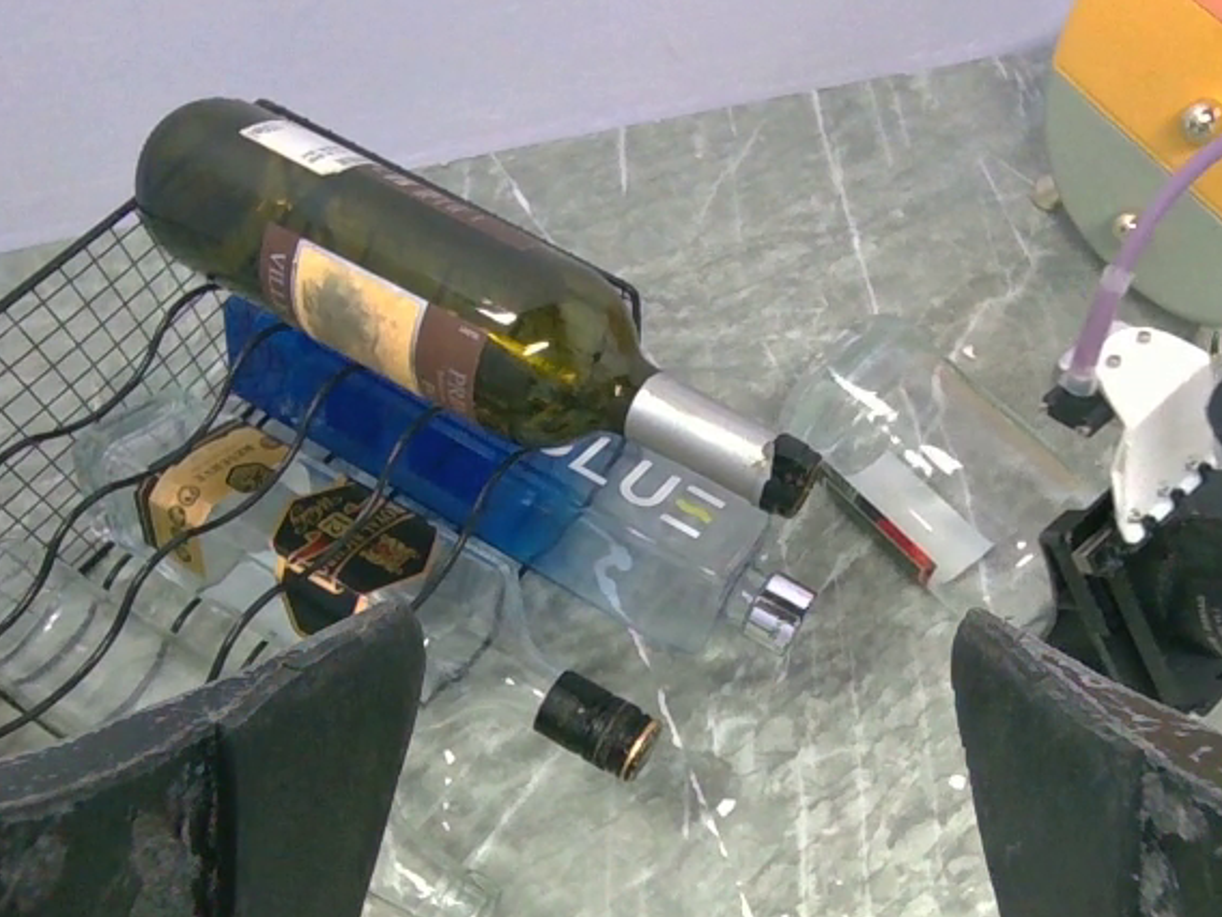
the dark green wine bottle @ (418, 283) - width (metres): 0.07
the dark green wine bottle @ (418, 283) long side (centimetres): 29
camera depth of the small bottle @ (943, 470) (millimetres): 523
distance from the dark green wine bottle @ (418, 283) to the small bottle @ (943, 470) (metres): 0.31
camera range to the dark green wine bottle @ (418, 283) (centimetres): 34
